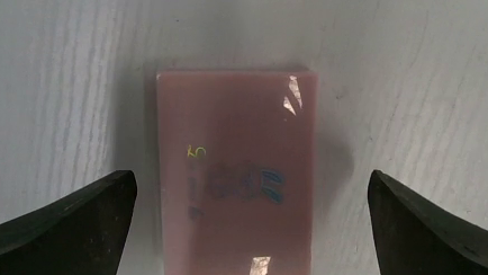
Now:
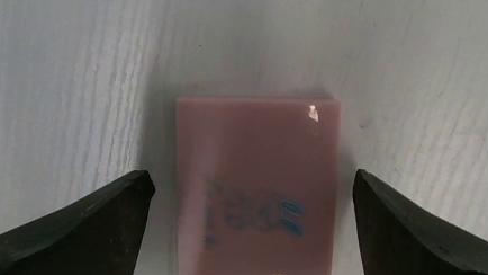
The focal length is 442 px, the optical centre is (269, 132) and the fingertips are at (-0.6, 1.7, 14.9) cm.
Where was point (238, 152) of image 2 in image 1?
[219, 124]
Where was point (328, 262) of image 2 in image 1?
[309, 228]
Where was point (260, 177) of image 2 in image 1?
[241, 148]
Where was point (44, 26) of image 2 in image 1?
[20, 4]
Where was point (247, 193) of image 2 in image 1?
[228, 163]
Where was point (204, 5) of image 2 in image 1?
out of view
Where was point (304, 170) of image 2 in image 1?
[283, 140]
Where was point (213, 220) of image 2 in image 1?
[196, 191]
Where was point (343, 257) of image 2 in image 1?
[323, 224]
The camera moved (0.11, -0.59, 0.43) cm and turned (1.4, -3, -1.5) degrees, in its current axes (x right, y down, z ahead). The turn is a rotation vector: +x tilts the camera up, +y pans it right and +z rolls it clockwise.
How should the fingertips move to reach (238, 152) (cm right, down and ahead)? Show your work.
Match in image 1: (219, 124)
Lens distortion: small
Corrected for the turn = (219, 124) rotated by (-1.4, 3, 1.5) degrees = (242, 134)
Parallax in y = 134 − 152 = -18 px
Pixels from centre = 134 − 132 = 2 px
Depth = (focal length × move down − pixels from centre × move ahead) ÷ parallax = (442 × (-0.59) − 2 × 0.43) ÷ (-18) = (-260.78 − 0.86) ÷ (-18) = -261.64 ÷ (-18) = 14.5 cm
Right of the camera = (x − centre x) × depth ÷ focal length = (238 − 269) × 14.5 ÷ 442 = -1.0 cm
Down from the camera = (y − centre y) × depth ÷ focal length = (152 − 132) × 14.5 ÷ 442 = 0.7 cm
From the fingertips = (right, down, depth) − fingertips = (-1.0, 0.7, 14.5) − (-0.6, 1.7, 14.9) = (-0.4, -1.0, -0.4) cm
Between the fingers? maybe
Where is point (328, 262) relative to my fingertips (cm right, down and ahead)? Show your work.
Match in image 1: (309, 228)
Lens distortion: small
Corrected for the turn = (309, 228) rotated by (-1.4, 3, 1.5) degrees = (330, 241)
Parallax in y = 241 − 262 = -21 px
Pixels from centre = 241 − 132 = 109 px
Depth = (focal length × move down − pixels from centre × move ahead) ÷ parallax = (442 × (-0.59) − 109 × 0.43) ÷ (-21) = (-260.78 − 46.87) ÷ (-21) = -307.65 ÷ (-21) = 14.6 cm
Right of the camera = (x − centre x) × depth ÷ focal length = (328 − 269) × 14.6 ÷ 442 = 1.9 cm
Down from the camera = (y − centre y) × depth ÷ focal length = (262 − 132) × 14.6 ÷ 442 = 4.3 cm
From the fingertips = (right, down, depth) − fingertips = (1.9, 4.3, 14.6) − (-0.6, 1.7, 14.9) = (2.5, 2.6, -0.3) cm
Between the fingers? maybe
